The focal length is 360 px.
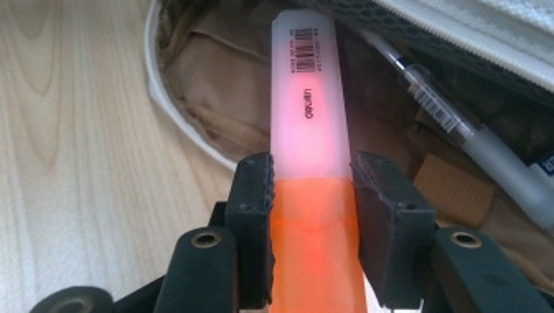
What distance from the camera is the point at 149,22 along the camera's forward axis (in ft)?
0.503

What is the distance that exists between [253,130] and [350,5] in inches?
2.33

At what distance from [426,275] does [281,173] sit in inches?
1.55

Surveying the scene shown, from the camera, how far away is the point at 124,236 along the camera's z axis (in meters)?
0.136

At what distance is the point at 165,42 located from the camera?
0.521 ft

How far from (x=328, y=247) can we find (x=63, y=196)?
118mm

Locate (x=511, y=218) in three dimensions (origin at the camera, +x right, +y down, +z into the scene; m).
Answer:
(0.085, 0.022, 0.128)

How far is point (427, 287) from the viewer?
6.8cm

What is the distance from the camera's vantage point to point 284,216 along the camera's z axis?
8.2cm

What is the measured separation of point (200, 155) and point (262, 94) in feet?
0.122

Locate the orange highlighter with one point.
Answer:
[312,203]

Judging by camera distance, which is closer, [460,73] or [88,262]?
[88,262]

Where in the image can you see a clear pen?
[477, 140]

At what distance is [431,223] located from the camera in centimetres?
6.8

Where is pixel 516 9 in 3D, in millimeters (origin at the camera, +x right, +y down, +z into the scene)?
(52, -32, 76)

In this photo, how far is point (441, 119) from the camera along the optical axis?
141 mm

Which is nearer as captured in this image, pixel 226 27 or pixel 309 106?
pixel 309 106

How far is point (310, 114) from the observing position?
0.099 metres

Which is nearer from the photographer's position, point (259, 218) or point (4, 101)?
point (259, 218)
